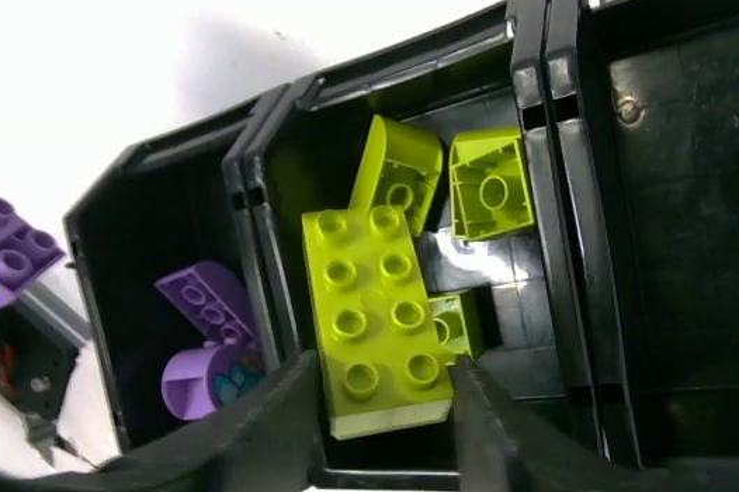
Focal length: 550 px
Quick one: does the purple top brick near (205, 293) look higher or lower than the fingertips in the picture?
The purple top brick near (205, 293) is higher in the picture.

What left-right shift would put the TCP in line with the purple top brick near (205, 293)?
My estimate is 10.4 centimetres left.

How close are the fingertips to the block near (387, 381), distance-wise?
That's about 0.8 centimetres.

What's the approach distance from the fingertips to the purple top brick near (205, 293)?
11.5 centimetres more.

